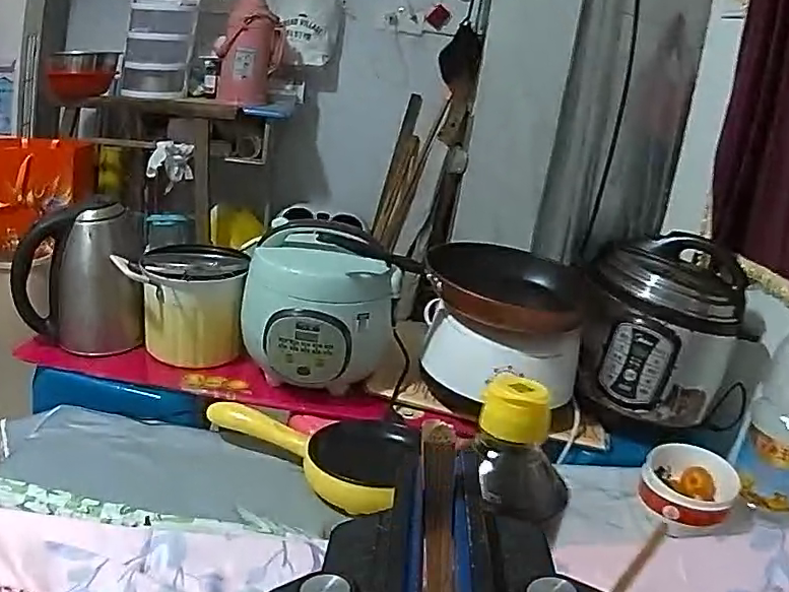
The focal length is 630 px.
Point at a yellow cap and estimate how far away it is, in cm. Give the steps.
Position in the image: (516, 411)
Opposite edges: (482, 405), (551, 413)
Size in the image = √((551 − 482)² + (413 − 405)²) = 69 px
True size ≈ 3.4 cm
Distance = focal length × true size / size in the image = 630 × 3.4 / 69 = 31.0 cm
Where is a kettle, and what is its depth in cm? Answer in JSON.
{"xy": [92, 315], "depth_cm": 81.7}
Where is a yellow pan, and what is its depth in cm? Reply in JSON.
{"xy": [358, 462], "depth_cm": 64.8}
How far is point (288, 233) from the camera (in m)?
0.850
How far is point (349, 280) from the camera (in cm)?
80.0
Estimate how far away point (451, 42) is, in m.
2.133
